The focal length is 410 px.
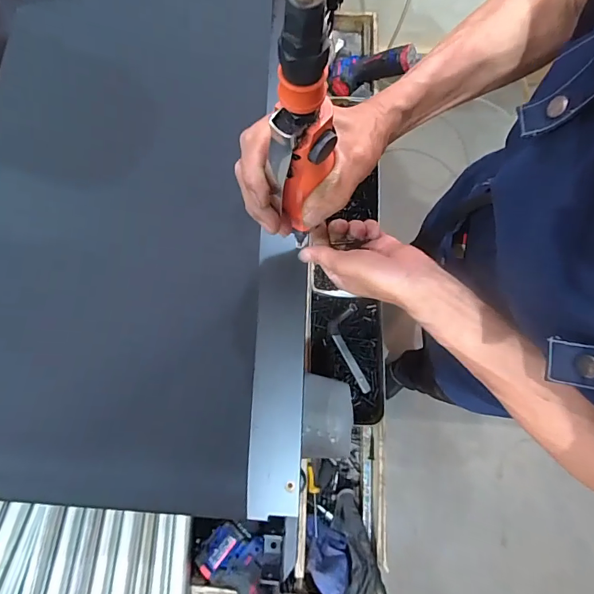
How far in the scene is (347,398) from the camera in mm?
505

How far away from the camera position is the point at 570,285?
11.19 inches

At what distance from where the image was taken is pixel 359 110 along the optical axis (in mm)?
314

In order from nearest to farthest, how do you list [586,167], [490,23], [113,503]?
[586,167] < [490,23] < [113,503]

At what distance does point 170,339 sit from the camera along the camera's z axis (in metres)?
0.548

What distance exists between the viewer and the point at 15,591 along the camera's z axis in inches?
27.13

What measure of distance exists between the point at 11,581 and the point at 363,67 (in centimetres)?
113.2

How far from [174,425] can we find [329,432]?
178 mm

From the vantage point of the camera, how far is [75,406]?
484 mm

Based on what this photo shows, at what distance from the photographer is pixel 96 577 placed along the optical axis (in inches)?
27.01

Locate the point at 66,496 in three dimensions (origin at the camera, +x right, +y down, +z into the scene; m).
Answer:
(-0.237, 0.199, 0.440)

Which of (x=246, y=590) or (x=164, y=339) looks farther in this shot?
(x=246, y=590)

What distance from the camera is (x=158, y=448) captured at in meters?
0.469

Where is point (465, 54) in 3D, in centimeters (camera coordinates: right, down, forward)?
(14.2, -20.6, 32.7)

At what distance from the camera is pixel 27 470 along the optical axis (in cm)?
44.6

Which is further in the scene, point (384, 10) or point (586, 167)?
point (384, 10)

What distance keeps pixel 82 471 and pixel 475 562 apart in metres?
1.301

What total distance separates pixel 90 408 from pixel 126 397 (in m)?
0.040

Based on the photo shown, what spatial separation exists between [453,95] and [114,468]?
0.495m

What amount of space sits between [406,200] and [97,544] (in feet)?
4.302

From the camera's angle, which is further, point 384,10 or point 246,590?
point 384,10

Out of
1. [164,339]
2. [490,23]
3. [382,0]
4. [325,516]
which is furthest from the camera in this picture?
[382,0]

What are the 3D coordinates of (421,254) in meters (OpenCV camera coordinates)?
(0.124, -0.047, 0.415)
